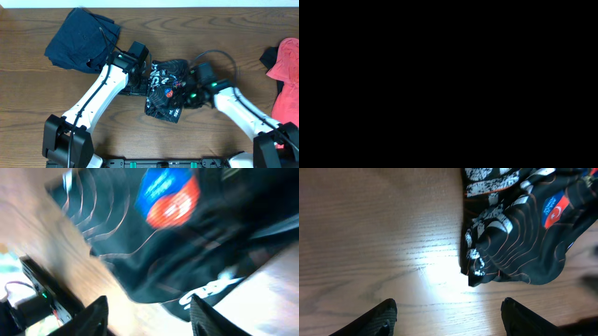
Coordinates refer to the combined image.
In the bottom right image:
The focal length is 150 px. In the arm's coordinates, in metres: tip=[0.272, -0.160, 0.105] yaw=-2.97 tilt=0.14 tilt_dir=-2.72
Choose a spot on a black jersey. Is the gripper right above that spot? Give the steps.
Black jersey: at (518, 238)
Going straight down, the gripper lands at: (437, 242)
Offset right in the image ≈ 0.073 m
Offset up in the image ≈ 0.024 m
Image right, in the arm's axes = (cos(yaw), sin(yaw)) = (cos(-2.97), sin(-2.97)) = (-0.985, -0.171)
Image up, in the arm's axes = (-sin(yaw), cos(yaw)) = (0.171, -0.985)
Move = offset right × image right + offset up × image up = 0.073 × (-0.985, -0.171) + 0.024 × (0.171, -0.985) = (-0.068, -0.036) m
Target = tip + move = (0.272, -0.160) + (-0.068, -0.036) = (0.204, -0.196) m
Distance to move = √((-0.068)² + (-0.036)²) = 0.077 m
Lined up (within 0.02 m)? 0.077 ≥ 0.02, so no
